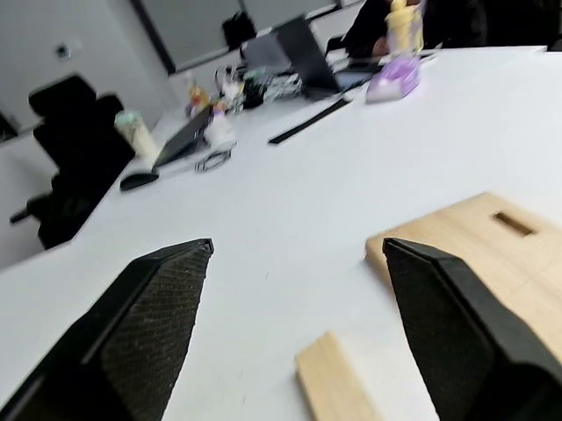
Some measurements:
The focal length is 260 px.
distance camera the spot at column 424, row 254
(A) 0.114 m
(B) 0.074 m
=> B
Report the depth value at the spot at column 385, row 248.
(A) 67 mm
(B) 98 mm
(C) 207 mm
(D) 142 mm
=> B
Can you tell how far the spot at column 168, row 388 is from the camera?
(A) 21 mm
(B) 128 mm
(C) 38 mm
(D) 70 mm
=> D
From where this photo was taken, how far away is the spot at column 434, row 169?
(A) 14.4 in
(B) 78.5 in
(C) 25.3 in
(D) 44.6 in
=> A
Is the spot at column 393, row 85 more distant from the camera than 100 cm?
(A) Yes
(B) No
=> B
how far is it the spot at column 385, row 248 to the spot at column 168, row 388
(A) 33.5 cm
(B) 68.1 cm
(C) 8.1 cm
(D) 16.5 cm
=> C
